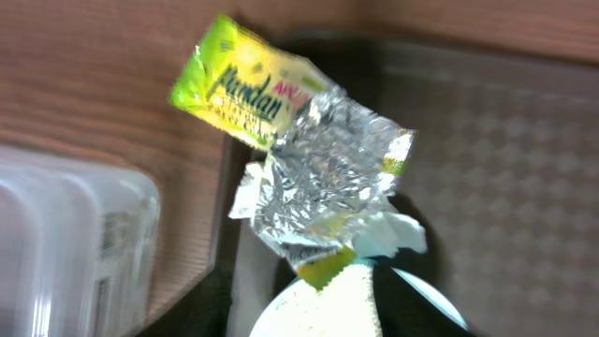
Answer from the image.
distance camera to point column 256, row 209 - 15.5 cm
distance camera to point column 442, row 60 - 18.8 cm
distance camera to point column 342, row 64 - 19.0 cm
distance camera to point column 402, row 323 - 6.7 cm
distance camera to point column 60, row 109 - 19.8 cm
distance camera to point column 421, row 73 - 18.9 cm
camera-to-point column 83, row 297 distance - 12.7 cm
